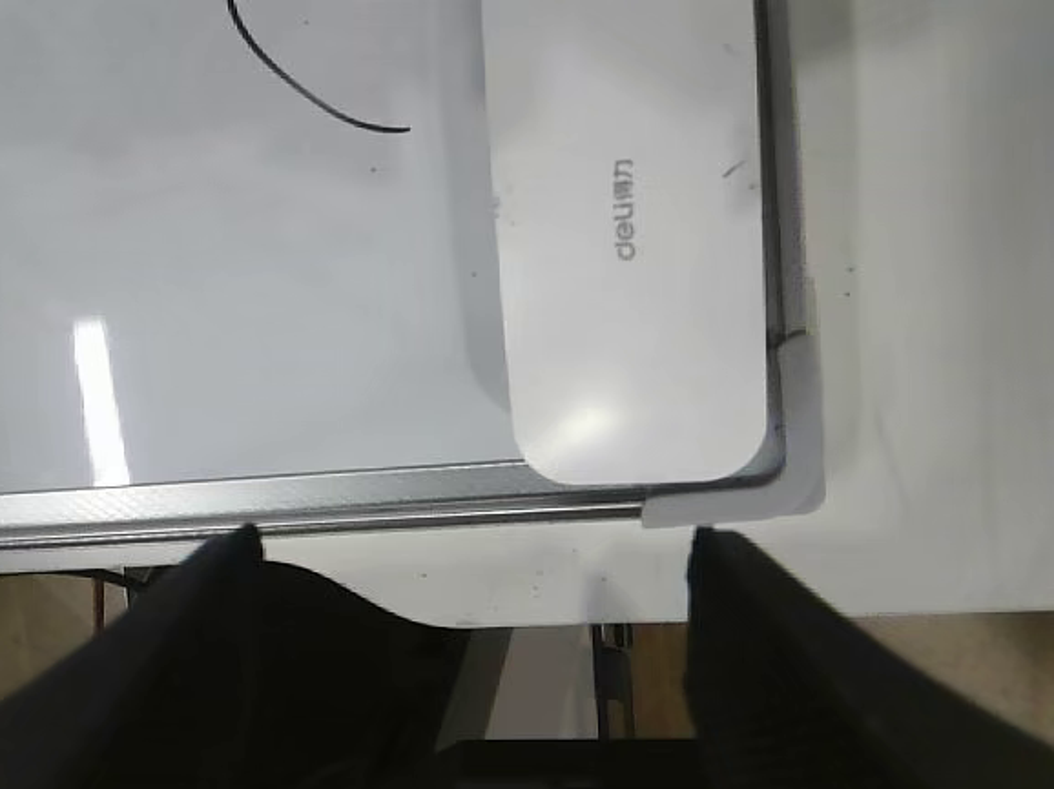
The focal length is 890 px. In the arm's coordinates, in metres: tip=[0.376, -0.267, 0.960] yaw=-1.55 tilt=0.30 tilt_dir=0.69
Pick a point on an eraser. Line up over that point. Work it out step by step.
Eraser: pixel (628, 219)
Spot straight below the gripper: (536, 429)
Gap right in the image ≈ 0.020 m
Gap up in the image ≈ 0.051 m
Image right, in the arm's axes = (cos(yaw), sin(yaw)) = (cos(-1.55), sin(-1.55)) = (0.021, -1.000)
Image up, in the arm's axes = (-sin(yaw), cos(yaw)) = (1.000, 0.021)
Move = gap right × image right + gap up × image up = 0.020 × (0.021, -1.000) + 0.051 × (1.000, 0.021) = (0.051, -0.019) m
New position = tip + move = (0.376, -0.267) + (0.051, -0.019) = (0.427, -0.286) m
Length of the move = √(0.051² + (-0.019)²) = 0.054 m
Lined up already (within 0.02 m)? 0.054 ≥ 0.02, so no
